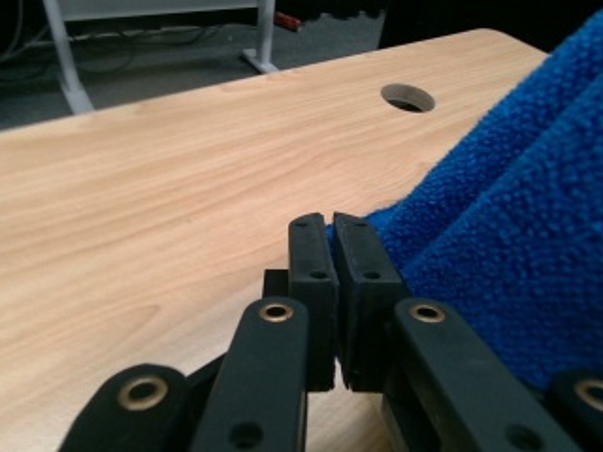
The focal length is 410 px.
Seen from the camera, point (400, 334) lies at a depth of 0.07 m.
Seen from the camera, point (225, 161) lies at a depth of 0.27 m.
Point (468, 74) and point (400, 42) sit about 1.04 m from each other.
The nearer to the camera, of point (468, 74) and point (396, 290), is point (396, 290).
Of point (46, 147) and point (400, 42), the camera is closer to point (46, 147).
Point (55, 204) has a depth from the camera of 0.23 m.
